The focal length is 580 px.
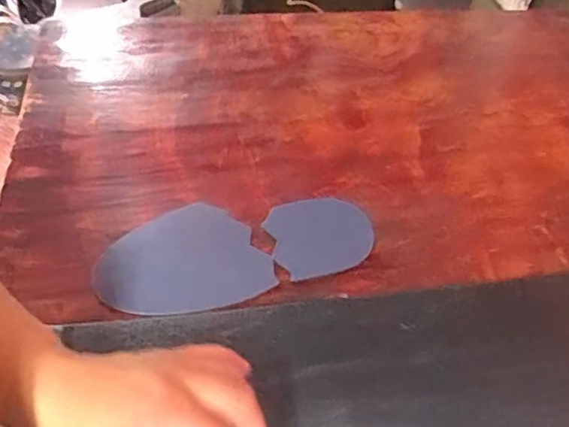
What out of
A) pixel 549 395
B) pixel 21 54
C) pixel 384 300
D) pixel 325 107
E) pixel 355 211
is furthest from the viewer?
pixel 21 54

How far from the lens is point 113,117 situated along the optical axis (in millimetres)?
552

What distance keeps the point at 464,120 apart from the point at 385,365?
0.287 metres

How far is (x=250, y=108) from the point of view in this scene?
565 mm

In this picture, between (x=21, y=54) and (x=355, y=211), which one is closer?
(x=355, y=211)

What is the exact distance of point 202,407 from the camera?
287 mm

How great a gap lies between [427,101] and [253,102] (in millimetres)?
173

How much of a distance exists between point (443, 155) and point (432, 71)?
133 mm

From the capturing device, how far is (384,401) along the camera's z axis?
36.7 cm

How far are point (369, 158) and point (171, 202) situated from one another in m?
0.180

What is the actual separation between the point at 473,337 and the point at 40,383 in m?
0.272

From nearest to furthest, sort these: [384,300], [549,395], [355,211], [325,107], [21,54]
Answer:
1. [549,395]
2. [384,300]
3. [355,211]
4. [325,107]
5. [21,54]

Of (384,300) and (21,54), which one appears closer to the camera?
(384,300)

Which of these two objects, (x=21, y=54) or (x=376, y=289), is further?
(x=21, y=54)

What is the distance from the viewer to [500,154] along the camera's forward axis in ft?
1.753

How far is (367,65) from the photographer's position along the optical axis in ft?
2.041

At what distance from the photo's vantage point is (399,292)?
16.68 inches

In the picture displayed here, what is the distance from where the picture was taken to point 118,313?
40.7cm

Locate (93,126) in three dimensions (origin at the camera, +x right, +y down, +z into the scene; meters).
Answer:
(-0.177, -0.080, 0.541)

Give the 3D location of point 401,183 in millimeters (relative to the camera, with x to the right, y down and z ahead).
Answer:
(100, -25, 500)

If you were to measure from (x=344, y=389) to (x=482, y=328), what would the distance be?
0.108m

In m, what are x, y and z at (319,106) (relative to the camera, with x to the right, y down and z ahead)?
(0.034, -0.106, 0.578)

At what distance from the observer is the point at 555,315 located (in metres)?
0.409
